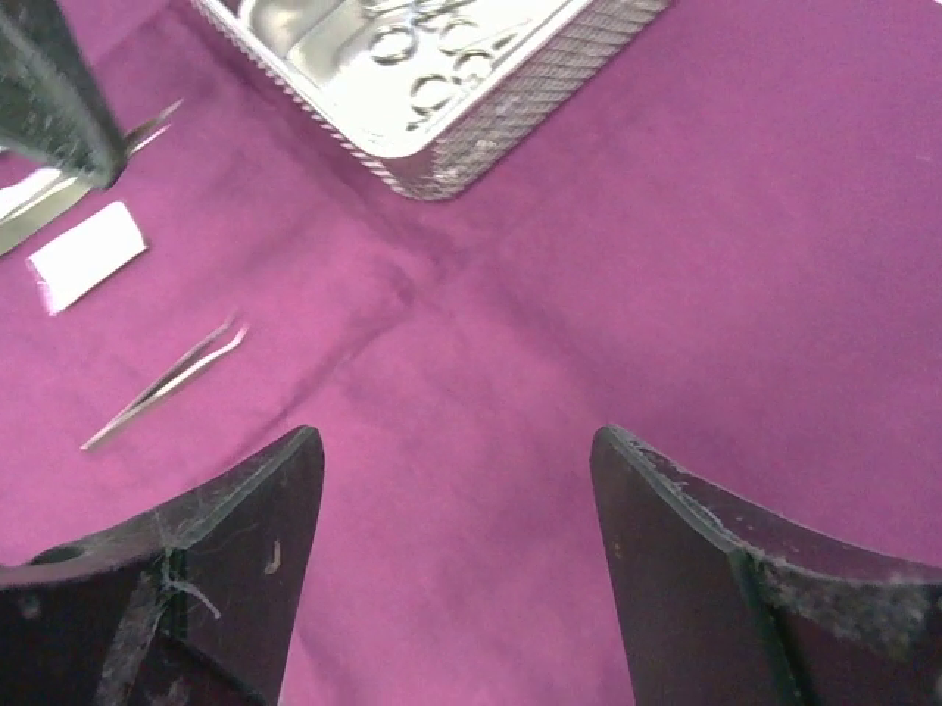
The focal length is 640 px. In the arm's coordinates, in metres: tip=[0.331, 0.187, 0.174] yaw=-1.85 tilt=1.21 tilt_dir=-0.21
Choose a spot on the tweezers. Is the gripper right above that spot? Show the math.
Tweezers: at (195, 361)
Going straight down, the gripper lands at: (530, 507)
Error right in the image ≈ -0.188 m
Error up in the image ≈ 0.087 m
Image right, in the arm's axes = (cos(yaw), sin(yaw)) = (cos(-1.85), sin(-1.85)) = (-0.276, -0.961)
Image up, in the arm's axes = (-sin(yaw), cos(yaw)) = (0.961, -0.276)
Move = error right × image right + error up × image up = -0.188 × (-0.276, -0.961) + 0.087 × (0.961, -0.276) = (0.135, 0.157) m
Goal = tip + move = (0.331, 0.187) + (0.135, 0.157) = (0.466, 0.344) m
Length of the move = √(0.135² + 0.157²) = 0.207 m
Lined up (within 0.02 m)? 0.207 ≥ 0.02, so no
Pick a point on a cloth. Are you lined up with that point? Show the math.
Cloth: at (754, 268)
Going straight down, the gripper lands at: (530, 507)
Error right in the image ≈ 0.116 m
Error up in the image ≈ 0.113 m
Image right, in the arm's axes = (cos(yaw), sin(yaw)) = (cos(-1.85), sin(-1.85)) = (-0.276, -0.961)
Image up, in the arm's axes = (-sin(yaw), cos(yaw)) = (0.961, -0.276)
Move = error right × image right + error up × image up = 0.116 × (-0.276, -0.961) + 0.113 × (0.961, -0.276) = (0.077, -0.143) m
Goal = tip + move = (0.331, 0.187) + (0.077, -0.143) = (0.408, 0.044) m
Length of the move = √(0.077² + (-0.143)²) = 0.162 m
Lined up (within 0.02 m)? 0.162 ≥ 0.02, so no
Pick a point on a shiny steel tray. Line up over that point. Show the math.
Shiny steel tray: at (429, 77)
Going straight down, the gripper lands at: (530, 507)
Error right in the image ≈ -0.049 m
Error up in the image ≈ 0.253 m
Image right, in the arm's axes = (cos(yaw), sin(yaw)) = (cos(-1.85), sin(-1.85)) = (-0.276, -0.961)
Image up, in the arm's axes = (-sin(yaw), cos(yaw)) = (0.961, -0.276)
Move = error right × image right + error up × image up = -0.049 × (-0.276, -0.961) + 0.253 × (0.961, -0.276) = (0.257, -0.023) m
Goal = tip + move = (0.331, 0.187) + (0.257, -0.023) = (0.588, 0.164) m
Length of the move = √(0.257² + (-0.023)²) = 0.258 m
Lined up already (within 0.02 m)? 0.258 ≥ 0.02, so no
